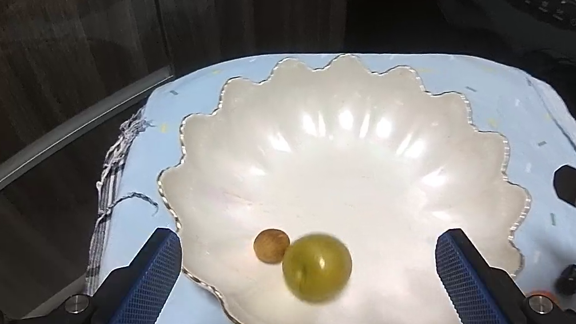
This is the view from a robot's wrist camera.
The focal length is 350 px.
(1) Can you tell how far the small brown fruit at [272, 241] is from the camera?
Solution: 25.4cm
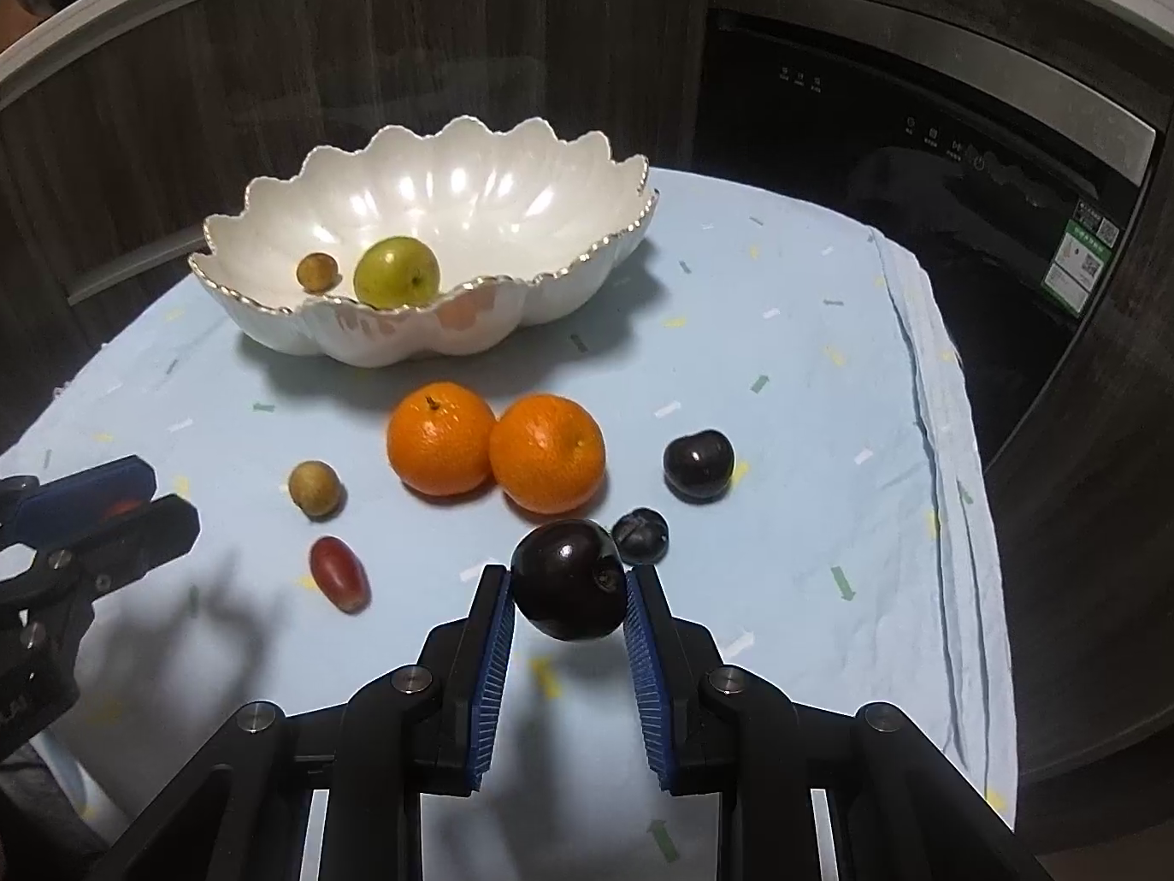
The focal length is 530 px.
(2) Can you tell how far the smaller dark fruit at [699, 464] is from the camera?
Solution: 19.7cm
